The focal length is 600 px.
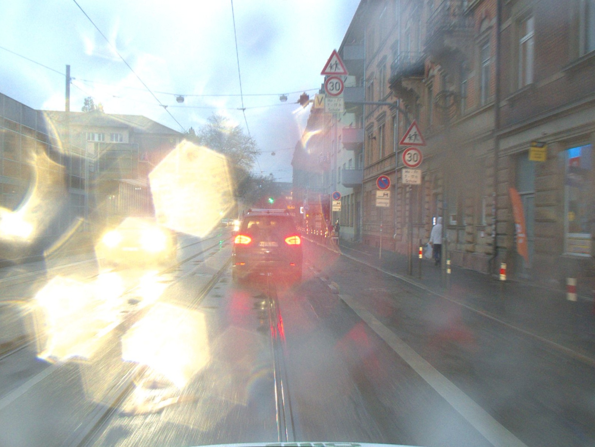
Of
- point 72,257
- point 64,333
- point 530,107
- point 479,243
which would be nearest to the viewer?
point 64,333

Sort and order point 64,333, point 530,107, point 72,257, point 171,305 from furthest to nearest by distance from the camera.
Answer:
1. point 72,257
2. point 530,107
3. point 171,305
4. point 64,333

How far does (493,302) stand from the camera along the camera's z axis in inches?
477

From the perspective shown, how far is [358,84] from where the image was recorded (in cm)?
1788

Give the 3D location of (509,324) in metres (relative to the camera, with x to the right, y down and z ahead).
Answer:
(3.44, 1.56, 9.84)

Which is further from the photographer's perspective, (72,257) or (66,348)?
(72,257)

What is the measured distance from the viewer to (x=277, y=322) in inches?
578

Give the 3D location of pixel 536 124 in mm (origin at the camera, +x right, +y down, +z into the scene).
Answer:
(6079, -2394, 15435)

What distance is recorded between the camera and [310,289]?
14.6 meters

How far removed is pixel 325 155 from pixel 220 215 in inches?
188

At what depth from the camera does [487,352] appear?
26.2 ft

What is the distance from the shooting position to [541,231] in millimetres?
15112

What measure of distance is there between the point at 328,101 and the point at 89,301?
32.2ft

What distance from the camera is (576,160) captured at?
14065mm

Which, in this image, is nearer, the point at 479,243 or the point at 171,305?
the point at 171,305

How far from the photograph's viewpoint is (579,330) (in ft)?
28.6

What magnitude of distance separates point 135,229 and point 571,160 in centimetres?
1320

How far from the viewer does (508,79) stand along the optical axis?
1743 centimetres

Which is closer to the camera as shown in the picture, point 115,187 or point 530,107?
point 530,107

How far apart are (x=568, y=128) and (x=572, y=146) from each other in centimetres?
46

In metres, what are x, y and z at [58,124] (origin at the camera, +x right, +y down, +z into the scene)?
(-15.05, -5.95, 37.43)

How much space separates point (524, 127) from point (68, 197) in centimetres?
3034

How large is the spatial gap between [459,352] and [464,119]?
37.1 feet
